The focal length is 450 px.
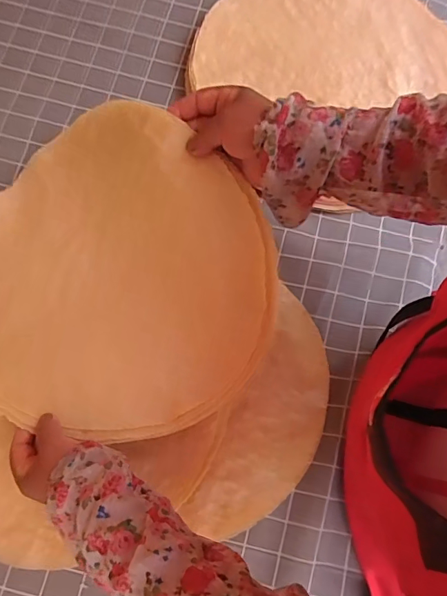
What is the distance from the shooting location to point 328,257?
57.9 cm

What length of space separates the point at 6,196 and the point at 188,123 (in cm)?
24.2

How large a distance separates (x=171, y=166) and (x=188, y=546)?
0.362 meters

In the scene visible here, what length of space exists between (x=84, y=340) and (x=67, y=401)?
0.071 metres

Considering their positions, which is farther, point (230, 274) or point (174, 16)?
point (174, 16)

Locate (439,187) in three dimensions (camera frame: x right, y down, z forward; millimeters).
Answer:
(172, -84, 385)

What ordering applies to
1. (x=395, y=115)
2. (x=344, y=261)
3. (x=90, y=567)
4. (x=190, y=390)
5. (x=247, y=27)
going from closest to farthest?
(x=90, y=567)
(x=395, y=115)
(x=190, y=390)
(x=344, y=261)
(x=247, y=27)

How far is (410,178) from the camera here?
0.401 meters

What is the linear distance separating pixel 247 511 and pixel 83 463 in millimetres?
202

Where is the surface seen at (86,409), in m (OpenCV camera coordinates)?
(-0.140, 0.115, 0.441)

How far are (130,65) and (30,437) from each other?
524 millimetres

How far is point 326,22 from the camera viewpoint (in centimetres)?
69.8

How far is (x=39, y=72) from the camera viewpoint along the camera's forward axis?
26.27 inches

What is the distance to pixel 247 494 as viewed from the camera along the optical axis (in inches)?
18.62

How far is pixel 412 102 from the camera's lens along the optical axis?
396mm

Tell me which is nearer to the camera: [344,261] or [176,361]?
[176,361]

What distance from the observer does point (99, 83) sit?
2.181 feet

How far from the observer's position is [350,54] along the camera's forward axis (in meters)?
0.681

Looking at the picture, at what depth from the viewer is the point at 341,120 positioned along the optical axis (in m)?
0.401

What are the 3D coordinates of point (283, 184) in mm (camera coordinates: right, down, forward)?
(52, -96, 422)

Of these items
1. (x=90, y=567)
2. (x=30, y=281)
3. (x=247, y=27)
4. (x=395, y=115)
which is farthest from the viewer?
(x=247, y=27)

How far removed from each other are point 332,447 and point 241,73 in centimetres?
50.5

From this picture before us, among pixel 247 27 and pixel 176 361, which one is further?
pixel 247 27
